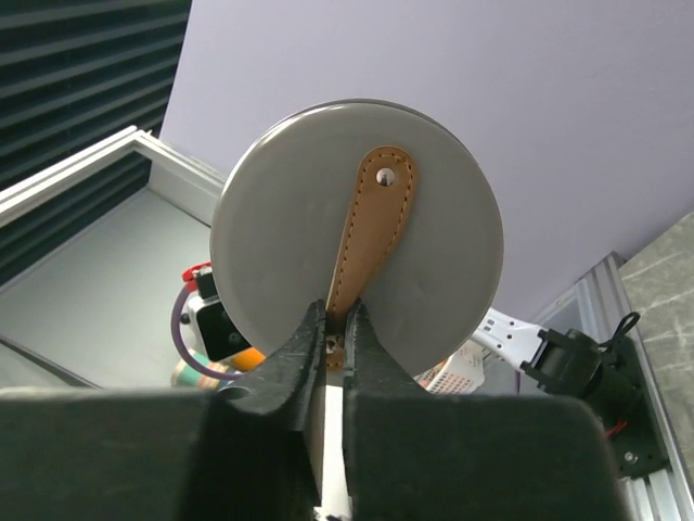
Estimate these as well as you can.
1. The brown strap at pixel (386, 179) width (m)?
0.017
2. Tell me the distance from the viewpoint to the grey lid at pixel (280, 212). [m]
0.145
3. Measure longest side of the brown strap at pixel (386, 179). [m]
0.051
